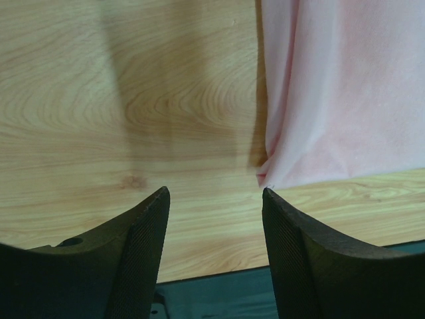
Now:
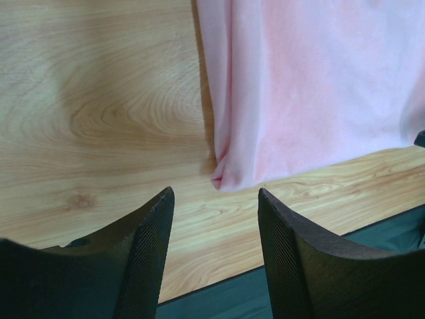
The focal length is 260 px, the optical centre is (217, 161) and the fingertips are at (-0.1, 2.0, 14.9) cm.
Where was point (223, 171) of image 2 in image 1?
[269, 167]
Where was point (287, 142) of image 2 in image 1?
[351, 142]
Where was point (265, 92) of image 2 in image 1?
[330, 86]
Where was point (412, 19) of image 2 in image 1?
out of view
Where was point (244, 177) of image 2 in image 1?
[290, 175]
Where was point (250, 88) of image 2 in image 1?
[308, 84]
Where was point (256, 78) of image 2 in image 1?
[320, 72]
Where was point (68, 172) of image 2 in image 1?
[124, 155]
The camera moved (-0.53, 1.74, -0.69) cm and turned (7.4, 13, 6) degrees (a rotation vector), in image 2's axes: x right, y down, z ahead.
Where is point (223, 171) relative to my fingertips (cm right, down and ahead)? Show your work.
Same point in image 1: (269, 167)
Lens distortion: small
With the camera's turn undone = (269, 167) rotated by (-7.4, -13, -6) degrees = (212, 198)
Disparity in y = 198 - 171 = 27 px
Pixels from centre = 198 - 161 = 37 px
Depth = (focal length · move down - pixels from centre · move ahead) / disparity = (260 · 1.74 - 37 · (-0.69)) / 27 = (452.4 - (-25.53)) / 27 = 477.93 / 27 = 17.7 cm
Right of the camera = (x - centre x) · depth / focal length = (223 - 217) · 17.7 / 260 = 0.4 cm
Down from the camera = (y - centre y) · depth / focal length = (171 - 161) · 17.7 / 260 = 0.7 cm
From the fingertips = (right, down, depth) - fingertips = (0.4, 0.7, 17.7) - (-0.1, 2.0, 14.9) = (0.5, -1.3, 2.8) cm
Is that point where the fingertips would close? no
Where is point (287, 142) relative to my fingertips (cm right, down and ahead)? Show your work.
Same point in image 1: (351, 142)
Lens distortion: small
With the camera's turn undone = (351, 142) rotated by (-7.4, -13, -6) degrees = (282, 166)
Disparity in y = 166 - 142 = 24 px
Pixels from centre = 166 - 161 = 5 px
Depth = (focal length · move down - pixels from centre · move ahead) / disparity = (260 · 1.74 - 5 · (-0.69)) / 24 = (452.4 - (-3.45)) / 24 = 455.85 / 24 = 19.0 cm
Right of the camera = (x - centre x) · depth / focal length = (287 - 217) · 19.0 / 260 = 5.1 cm
Down from the camera = (y - centre y) · depth / focal length = (142 - 161) · 19.0 / 260 = -1.4 cm
From the fingertips = (right, down, depth) - fingertips = (5.1, -1.4, 19.0) - (-0.1, 2.0, 14.9) = (5.2, -3.4, 4.1) cm
Is that point where the fingertips would close? no
